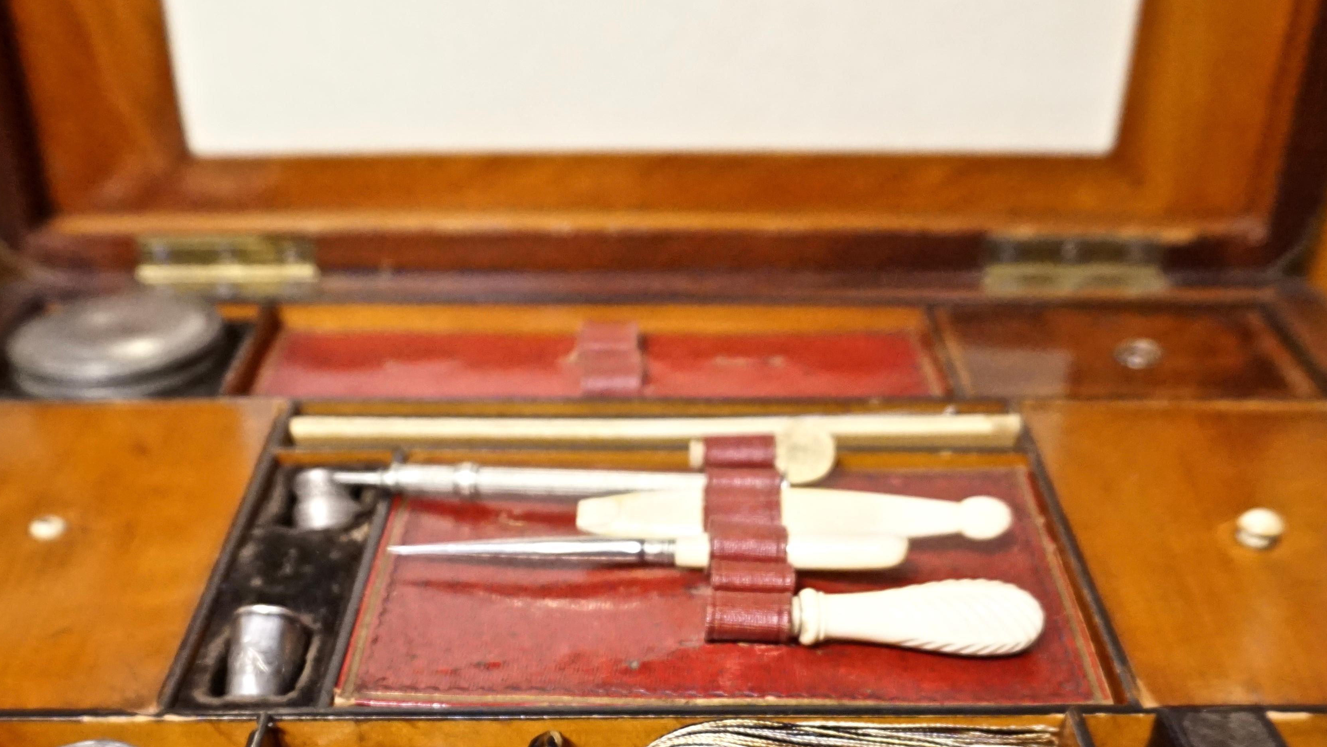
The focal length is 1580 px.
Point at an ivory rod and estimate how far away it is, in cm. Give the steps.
Location: (658, 427)
Edges: (292, 427), (1018, 427)
Apparent span = 1018 - 292 = 726 px
True span ~ 14.0 cm
Distance = focal length * true span / apparent span = 1580 * 14.0 / 726 = 30.5 cm
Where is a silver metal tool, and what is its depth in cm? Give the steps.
Location: (667, 551)
Edges: (397, 551), (903, 555)
Apparent span = sqrt((903 - 397)**2 + (555 - 551)**2) = 506 px
True span ~ 8.7 cm
Distance = focal length * true span / apparent span = 1580 * 8.7 / 506 = 27.2 cm
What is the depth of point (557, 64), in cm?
33.4
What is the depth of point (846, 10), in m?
0.33
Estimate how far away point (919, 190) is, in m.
0.35
